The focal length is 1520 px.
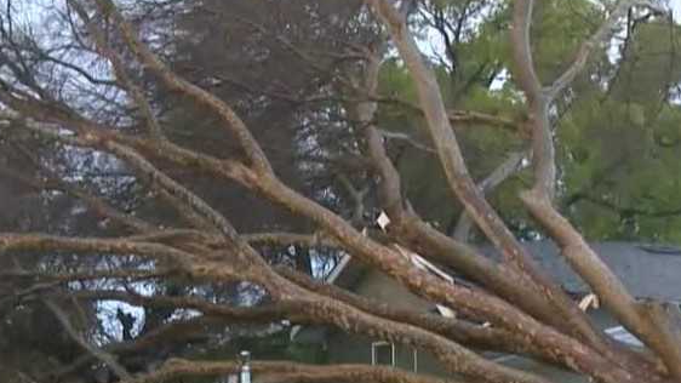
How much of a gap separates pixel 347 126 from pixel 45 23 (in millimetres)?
4114

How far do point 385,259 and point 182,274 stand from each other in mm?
2388

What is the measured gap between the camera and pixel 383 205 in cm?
1758

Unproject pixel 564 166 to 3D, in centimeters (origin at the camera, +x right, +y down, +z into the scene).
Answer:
(434, -48, 2930)

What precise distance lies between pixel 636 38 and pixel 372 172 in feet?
24.4

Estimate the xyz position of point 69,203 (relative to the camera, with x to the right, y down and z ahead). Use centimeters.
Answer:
(-330, 14, 1876)

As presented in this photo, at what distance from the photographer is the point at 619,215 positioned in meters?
30.4

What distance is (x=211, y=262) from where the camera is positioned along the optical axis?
14909 millimetres

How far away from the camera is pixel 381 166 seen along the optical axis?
1756 centimetres

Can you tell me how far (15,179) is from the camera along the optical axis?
1760 centimetres

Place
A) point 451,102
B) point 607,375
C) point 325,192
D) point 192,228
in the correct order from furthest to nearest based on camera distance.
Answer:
point 451,102 > point 325,192 > point 192,228 > point 607,375

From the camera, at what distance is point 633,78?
25889 mm

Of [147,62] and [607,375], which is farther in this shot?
[147,62]

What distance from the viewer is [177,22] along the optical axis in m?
18.1

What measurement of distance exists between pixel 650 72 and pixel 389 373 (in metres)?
14.4

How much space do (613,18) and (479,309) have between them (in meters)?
5.42

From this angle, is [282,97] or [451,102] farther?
[451,102]

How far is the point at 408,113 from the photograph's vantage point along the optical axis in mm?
20068

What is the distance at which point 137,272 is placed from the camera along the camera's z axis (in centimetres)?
1667

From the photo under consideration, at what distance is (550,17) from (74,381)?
476 inches

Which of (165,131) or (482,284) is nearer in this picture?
(482,284)

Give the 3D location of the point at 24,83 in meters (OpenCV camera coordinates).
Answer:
(-3.45, -1.19, 16.82)

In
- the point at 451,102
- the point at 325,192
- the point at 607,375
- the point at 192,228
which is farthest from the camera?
the point at 451,102
